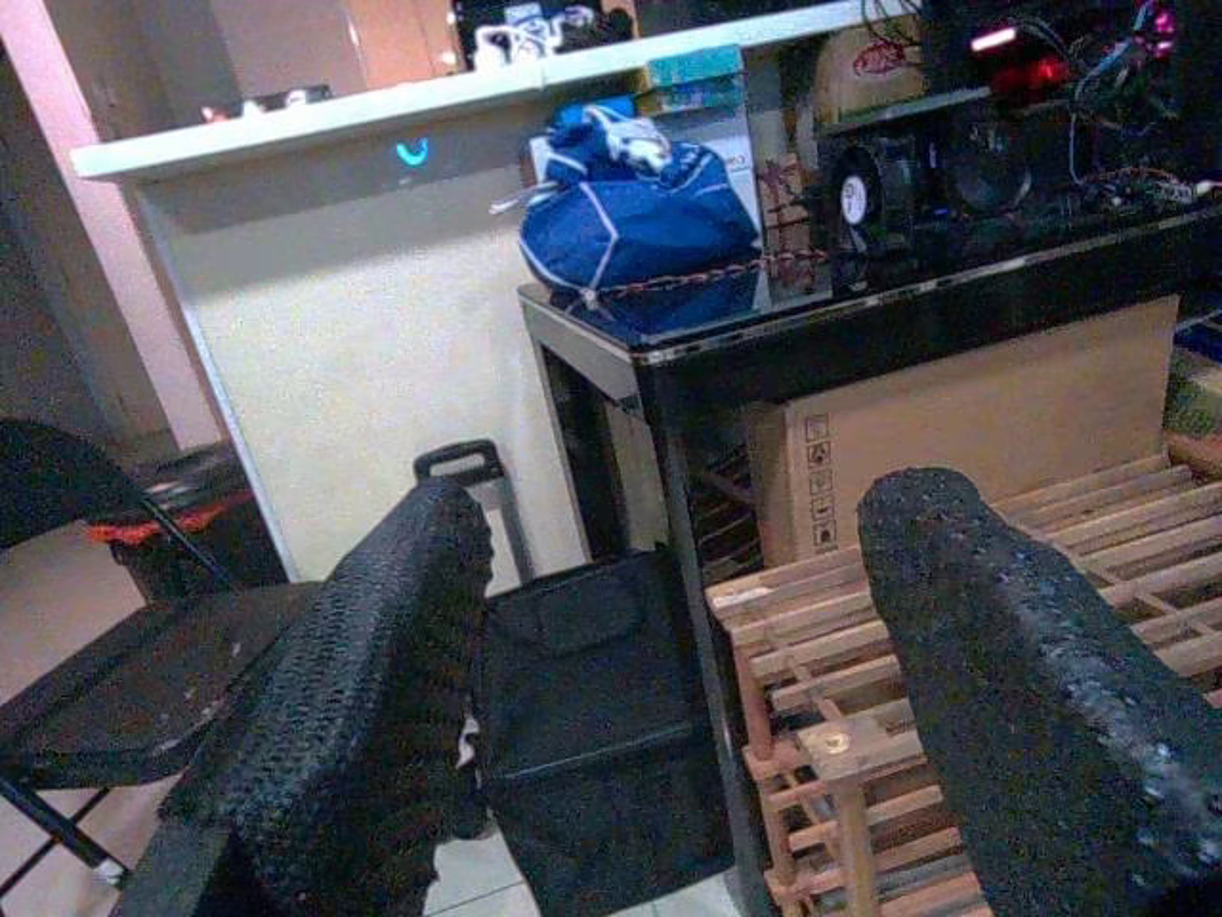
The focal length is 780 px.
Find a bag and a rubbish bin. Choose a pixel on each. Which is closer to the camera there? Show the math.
Bag: pixel (634, 205), depth ≈ 95.9 cm
Rubbish bin: pixel (134, 535), depth ≈ 138.0 cm
Depths: 95.9 < 138.0
Answer: bag
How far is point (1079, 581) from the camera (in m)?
0.075
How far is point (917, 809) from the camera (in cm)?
69.1
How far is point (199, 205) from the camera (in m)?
1.163
